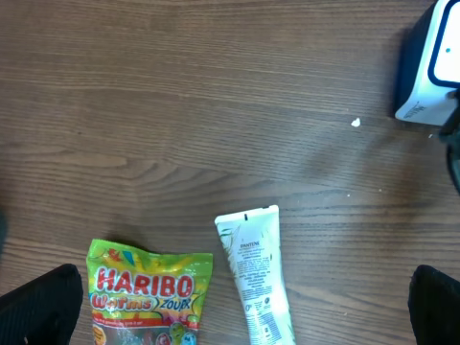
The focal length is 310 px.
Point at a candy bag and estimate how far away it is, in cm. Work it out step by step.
Pixel: (147, 286)
Edges: (89, 291), (202, 305)
Size in the image = √((202 − 89)² + (305 − 291)²) = 114 px
Physical size ≈ 12.7 cm
Distance from the camera = focal length × physical size / size in the image = 310 × 12.7 / 114 = 34.5 cm
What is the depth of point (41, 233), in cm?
39.6
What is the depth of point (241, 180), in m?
0.386
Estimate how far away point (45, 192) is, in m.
0.400
